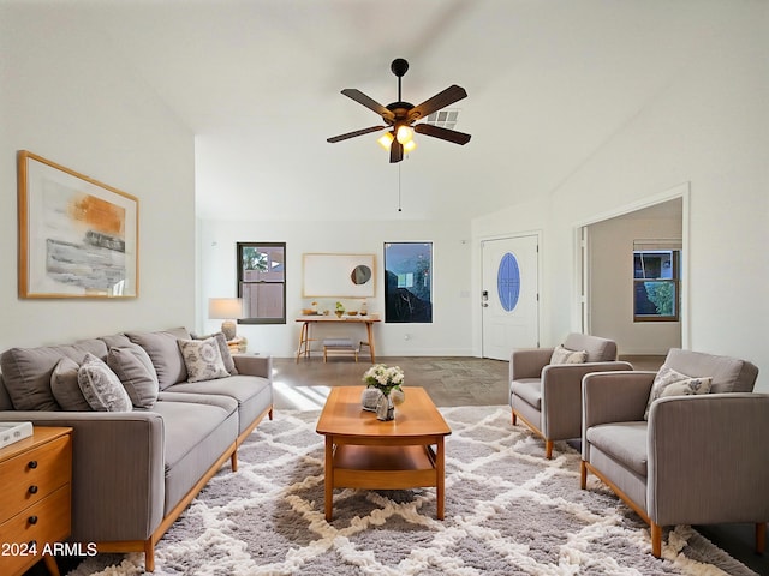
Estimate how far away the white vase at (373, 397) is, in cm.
261.3
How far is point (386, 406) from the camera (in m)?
2.424
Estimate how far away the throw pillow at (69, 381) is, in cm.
200.6
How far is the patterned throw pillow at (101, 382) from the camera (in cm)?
203.1
